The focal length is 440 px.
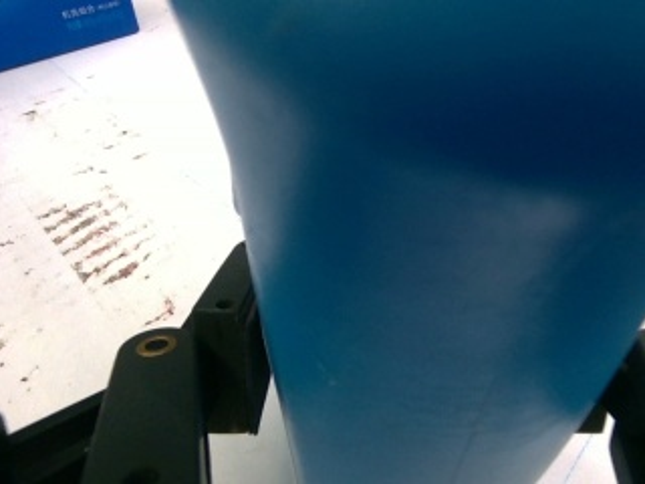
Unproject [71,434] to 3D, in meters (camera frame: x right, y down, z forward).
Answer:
(-0.038, 0.029, 0.068)

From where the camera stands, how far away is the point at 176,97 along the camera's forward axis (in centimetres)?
32.7

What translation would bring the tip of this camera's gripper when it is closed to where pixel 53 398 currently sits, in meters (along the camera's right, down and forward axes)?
(-0.116, 0.053, 0.058)

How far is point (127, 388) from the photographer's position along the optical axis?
6.3 centimetres

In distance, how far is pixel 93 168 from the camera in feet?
0.881

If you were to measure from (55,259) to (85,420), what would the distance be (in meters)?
0.178

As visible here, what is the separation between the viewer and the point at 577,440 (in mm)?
153

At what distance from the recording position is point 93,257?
21.9 centimetres

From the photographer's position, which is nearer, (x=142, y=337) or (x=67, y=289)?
(x=142, y=337)

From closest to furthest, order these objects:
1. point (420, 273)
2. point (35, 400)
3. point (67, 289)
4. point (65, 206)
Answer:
point (420, 273), point (35, 400), point (67, 289), point (65, 206)

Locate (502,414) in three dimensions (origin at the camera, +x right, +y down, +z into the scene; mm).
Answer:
(25, 24, 60)

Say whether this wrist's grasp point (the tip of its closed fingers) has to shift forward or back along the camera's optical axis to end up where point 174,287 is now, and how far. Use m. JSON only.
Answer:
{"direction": "forward", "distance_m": 0.093}

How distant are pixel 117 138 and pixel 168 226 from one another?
9.8 centimetres

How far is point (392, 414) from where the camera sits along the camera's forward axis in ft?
0.202

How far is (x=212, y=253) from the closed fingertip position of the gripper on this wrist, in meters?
0.128

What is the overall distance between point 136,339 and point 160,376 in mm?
12

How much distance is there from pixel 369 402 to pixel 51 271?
0.668 feet

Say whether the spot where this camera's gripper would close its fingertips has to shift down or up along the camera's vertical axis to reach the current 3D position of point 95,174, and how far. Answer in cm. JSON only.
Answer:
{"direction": "up", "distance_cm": 4.6}

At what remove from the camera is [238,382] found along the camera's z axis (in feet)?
0.258

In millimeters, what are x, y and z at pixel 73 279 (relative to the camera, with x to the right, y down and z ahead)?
(-115, 17, 209)

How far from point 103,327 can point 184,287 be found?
0.036 m

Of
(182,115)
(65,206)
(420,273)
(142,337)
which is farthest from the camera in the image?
(182,115)

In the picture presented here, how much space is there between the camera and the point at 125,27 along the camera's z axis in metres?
0.401

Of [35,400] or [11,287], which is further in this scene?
[11,287]

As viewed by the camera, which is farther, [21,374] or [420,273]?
[21,374]

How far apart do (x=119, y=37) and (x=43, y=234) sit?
254 millimetres

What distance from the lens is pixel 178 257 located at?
218mm
